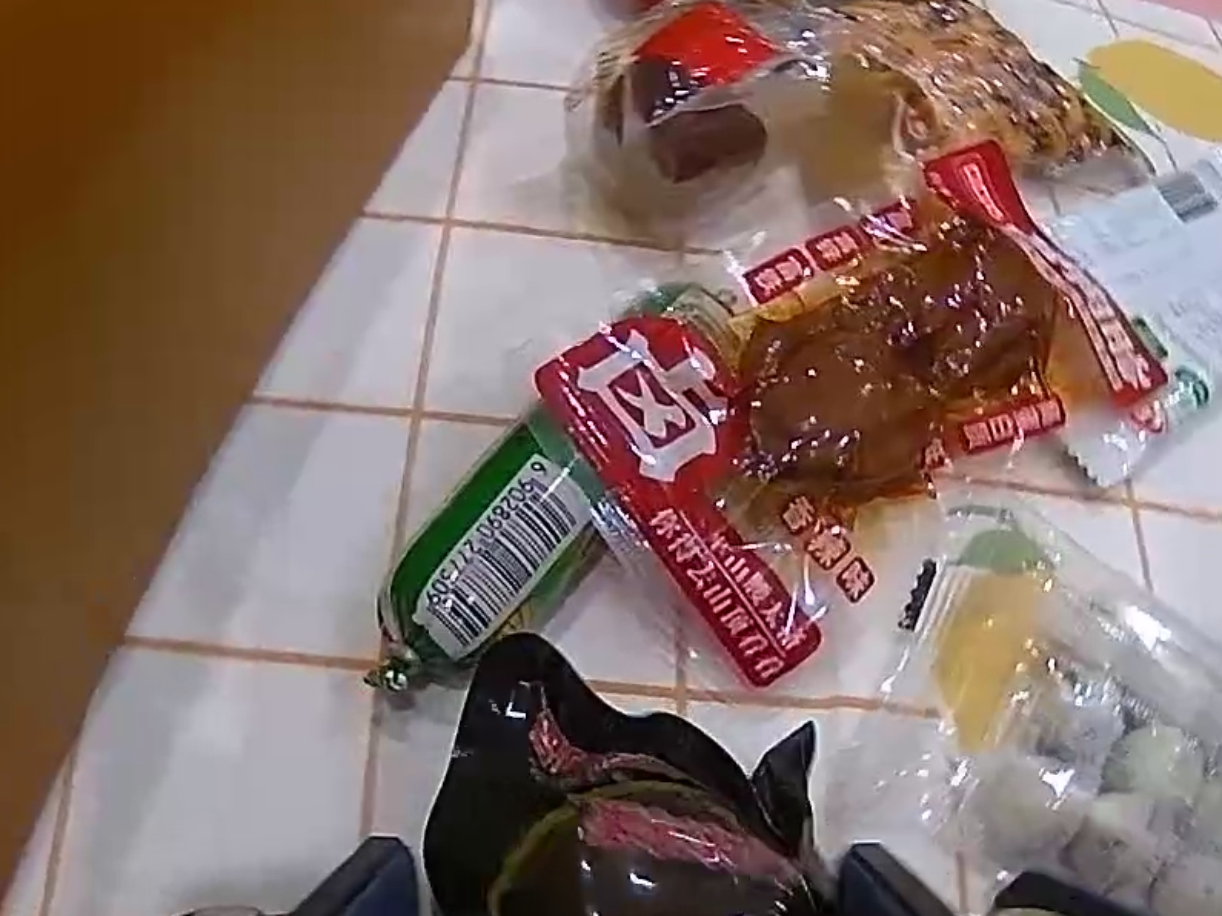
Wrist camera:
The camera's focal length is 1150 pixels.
If the red-labelled braised meat packet at [860, 372] and the dark round egg at [644, 910] swapped places, would the red-labelled braised meat packet at [860, 372] end up closer to the camera than it is now?
Yes.

Sweeping a sheet leftward across the whole view, which ends up covered last: the green sausage or the white-green sachet at [1198, 295]?
The green sausage.

To push the white-green sachet at [1198, 295] away from the green sausage, should I put my hand on the right or left side of the white-green sachet at [1198, 295], as seen from the camera?
Left.

